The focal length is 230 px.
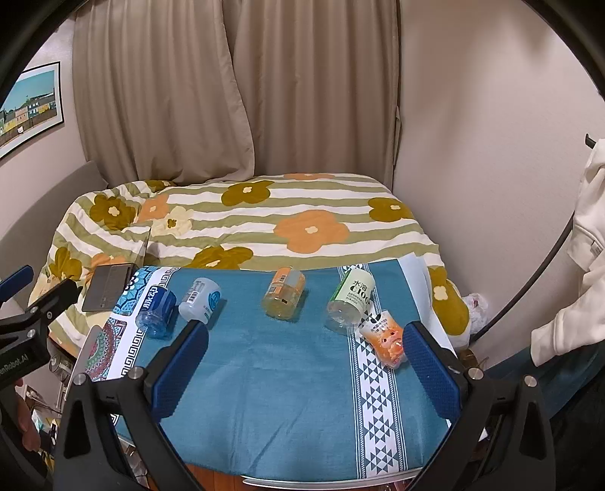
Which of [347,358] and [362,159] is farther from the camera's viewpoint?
[362,159]

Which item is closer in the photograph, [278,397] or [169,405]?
[169,405]

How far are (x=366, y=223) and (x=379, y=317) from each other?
0.660 metres

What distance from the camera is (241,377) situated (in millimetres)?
321

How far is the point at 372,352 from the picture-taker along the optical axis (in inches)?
13.76

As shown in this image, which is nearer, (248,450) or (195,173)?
(248,450)

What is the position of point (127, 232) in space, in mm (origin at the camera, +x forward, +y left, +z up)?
(952, 905, 128)

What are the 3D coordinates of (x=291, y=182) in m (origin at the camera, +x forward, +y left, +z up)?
(1.200, 0.057, 0.400)

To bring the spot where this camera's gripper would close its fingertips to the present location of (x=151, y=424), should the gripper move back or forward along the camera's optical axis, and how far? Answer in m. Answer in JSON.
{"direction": "back", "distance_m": 0.085}

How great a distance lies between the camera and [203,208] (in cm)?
107.2

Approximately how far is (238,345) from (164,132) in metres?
1.486

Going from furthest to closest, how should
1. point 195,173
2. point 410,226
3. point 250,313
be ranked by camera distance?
point 195,173, point 410,226, point 250,313

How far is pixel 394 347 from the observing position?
30.1 centimetres

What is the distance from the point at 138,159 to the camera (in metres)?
1.200

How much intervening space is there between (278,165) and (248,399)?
4.545ft

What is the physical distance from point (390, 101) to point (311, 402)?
4.928 ft

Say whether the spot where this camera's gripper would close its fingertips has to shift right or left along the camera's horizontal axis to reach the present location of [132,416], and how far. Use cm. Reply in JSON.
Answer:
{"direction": "left", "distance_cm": 5.4}

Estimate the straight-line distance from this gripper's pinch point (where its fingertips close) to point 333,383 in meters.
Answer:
0.245

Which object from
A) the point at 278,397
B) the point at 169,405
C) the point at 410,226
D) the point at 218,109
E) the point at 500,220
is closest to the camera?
the point at 169,405

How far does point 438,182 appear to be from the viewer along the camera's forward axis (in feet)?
3.002

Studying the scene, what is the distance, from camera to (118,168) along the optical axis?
46.66 inches

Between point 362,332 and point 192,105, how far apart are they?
56.40 inches

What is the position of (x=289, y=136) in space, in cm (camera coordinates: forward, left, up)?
(130.7, 8.3, 74.9)

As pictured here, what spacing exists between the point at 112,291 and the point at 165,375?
0.917m

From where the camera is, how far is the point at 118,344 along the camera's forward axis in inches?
13.44

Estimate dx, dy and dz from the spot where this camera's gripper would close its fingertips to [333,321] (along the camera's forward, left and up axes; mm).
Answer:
(255, -52, -72)

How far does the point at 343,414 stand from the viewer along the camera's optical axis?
0.275 metres
